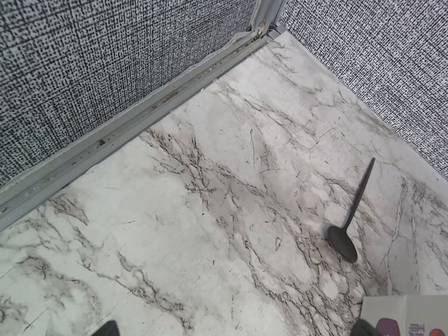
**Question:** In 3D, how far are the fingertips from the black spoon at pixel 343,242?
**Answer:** 25.2cm

